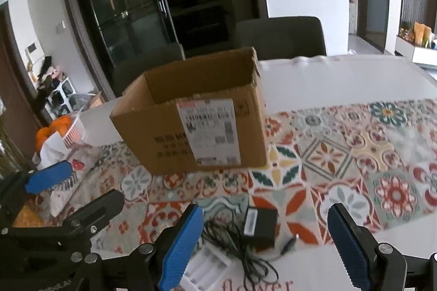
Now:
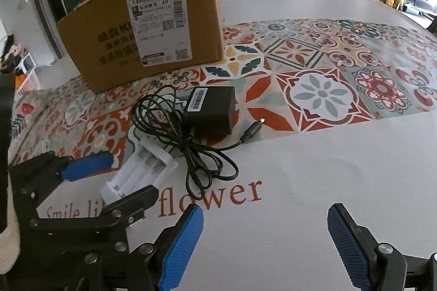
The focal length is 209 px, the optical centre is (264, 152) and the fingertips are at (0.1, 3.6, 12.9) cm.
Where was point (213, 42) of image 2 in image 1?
[259, 154]
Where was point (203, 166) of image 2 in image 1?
[255, 272]
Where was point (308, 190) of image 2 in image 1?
[322, 289]
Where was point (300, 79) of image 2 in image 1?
[329, 193]
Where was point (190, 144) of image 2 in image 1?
[247, 256]
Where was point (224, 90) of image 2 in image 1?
[270, 214]
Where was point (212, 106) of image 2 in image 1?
[262, 231]
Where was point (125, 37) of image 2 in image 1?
[181, 143]
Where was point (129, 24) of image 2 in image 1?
[184, 135]
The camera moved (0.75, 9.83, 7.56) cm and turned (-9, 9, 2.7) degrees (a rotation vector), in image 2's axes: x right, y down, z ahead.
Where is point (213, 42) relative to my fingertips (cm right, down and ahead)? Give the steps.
Match in image 1: (259, 154)
Lens distortion: too large to triangulate
Depth by eye ≈ 24.1 cm
Right of the camera ≈ -6.7 cm
Down from the camera ≈ -14.4 cm
From the fingertips = (right, down, depth) - fingertips = (-6.7, -14.4, 24.1) - (0.1, 3.6, 12.9) = (-6.8, -18.0, 11.2) cm
Is that point where the fingertips would close? no
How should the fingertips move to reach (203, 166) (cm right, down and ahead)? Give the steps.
Match in image 1: (255, 272)
Lens distortion: too large to triangulate
Depth by eye ≈ 16.4 cm
Right of the camera ≈ -5.0 cm
Down from the camera ≈ 1.2 cm
From the fingertips = (right, down, depth) - fingertips = (-5.0, 1.2, 16.4) - (0.1, 3.6, 12.9) = (-5.1, -2.4, 3.5) cm
Is that point where the fingertips would close? no
